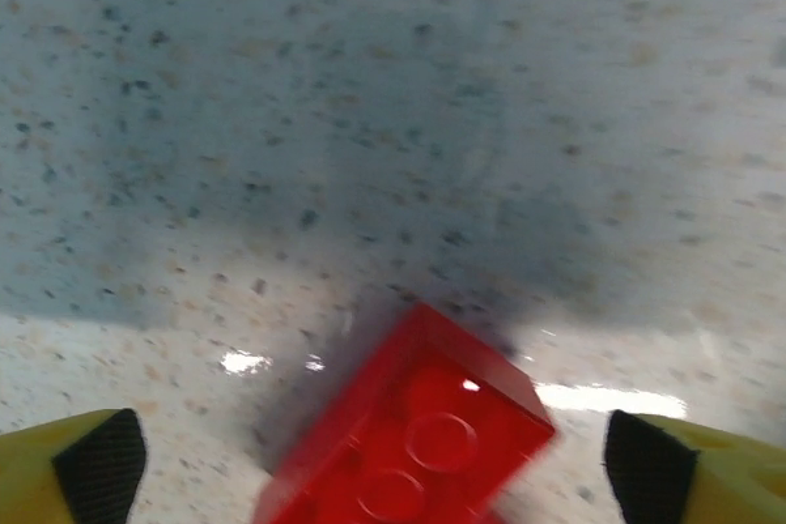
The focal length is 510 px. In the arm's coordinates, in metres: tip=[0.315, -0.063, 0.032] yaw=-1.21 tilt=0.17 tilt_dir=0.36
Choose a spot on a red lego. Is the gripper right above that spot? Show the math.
Red lego: pixel (398, 471)
Going straight down, the gripper lands at: (374, 436)
Gap right in the picture ≈ 0.004 m
Gap up in the picture ≈ -0.008 m
Picture right, in the arm's axes = (cos(yaw), sin(yaw)) = (cos(-1.21), sin(-1.21)) = (0.353, -0.936)
Picture up, in the arm's axes = (-sin(yaw), cos(yaw)) = (0.936, 0.353)
Move = gap right × picture right + gap up × picture up = 0.004 × (0.353, -0.936) + (-0.008) × (0.936, 0.353) = (-0.006, -0.007) m
New position = tip + move = (0.315, -0.063) + (-0.006, -0.007) = (0.309, -0.070) m
Length of the move = √((-0.006)² + (-0.007)²) = 0.009 m
Lined up (within 0.02 m)? 0.009 < 0.02, so yes
